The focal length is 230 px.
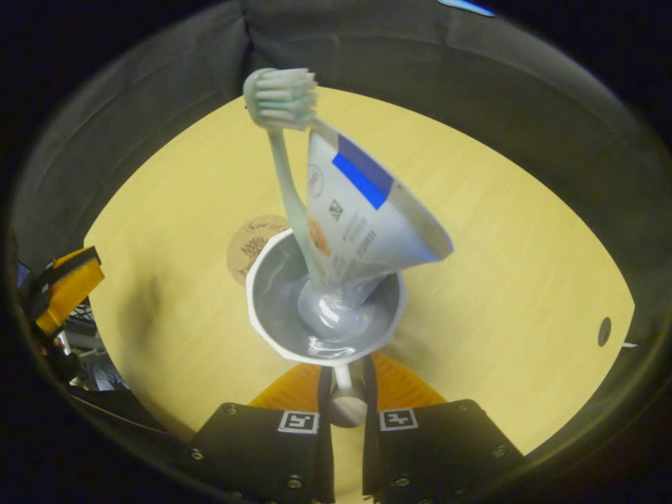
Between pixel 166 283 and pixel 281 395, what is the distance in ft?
0.903

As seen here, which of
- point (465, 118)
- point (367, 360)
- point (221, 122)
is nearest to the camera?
point (367, 360)

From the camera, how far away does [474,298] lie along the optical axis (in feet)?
0.665

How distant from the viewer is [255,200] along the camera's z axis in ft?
0.926

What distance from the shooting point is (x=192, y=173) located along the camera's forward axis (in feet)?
1.101

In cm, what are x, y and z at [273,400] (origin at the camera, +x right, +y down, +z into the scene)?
(-3.0, 7.7, 8.0)

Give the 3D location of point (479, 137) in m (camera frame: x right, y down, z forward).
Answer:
(0.279, -0.260, 0.321)

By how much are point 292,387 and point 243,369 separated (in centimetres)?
14.7

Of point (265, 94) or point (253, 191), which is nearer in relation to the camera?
point (265, 94)

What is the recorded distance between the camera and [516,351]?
0.549 feet

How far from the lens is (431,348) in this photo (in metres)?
0.190

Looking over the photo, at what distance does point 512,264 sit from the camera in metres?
0.210

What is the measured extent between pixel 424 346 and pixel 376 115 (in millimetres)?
427

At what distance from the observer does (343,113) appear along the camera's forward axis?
0.354 metres

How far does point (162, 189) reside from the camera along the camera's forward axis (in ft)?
1.116

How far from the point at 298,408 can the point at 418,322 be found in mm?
163

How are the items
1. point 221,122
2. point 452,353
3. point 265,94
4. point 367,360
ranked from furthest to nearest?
point 221,122, point 452,353, point 367,360, point 265,94

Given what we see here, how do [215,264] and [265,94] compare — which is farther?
[215,264]

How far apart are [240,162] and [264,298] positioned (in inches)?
12.16

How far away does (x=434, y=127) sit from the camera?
0.319 metres

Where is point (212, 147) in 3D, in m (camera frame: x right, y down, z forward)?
(-0.254, -0.242, 0.362)

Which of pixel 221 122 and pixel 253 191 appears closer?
pixel 253 191

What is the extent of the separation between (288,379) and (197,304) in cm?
19.9
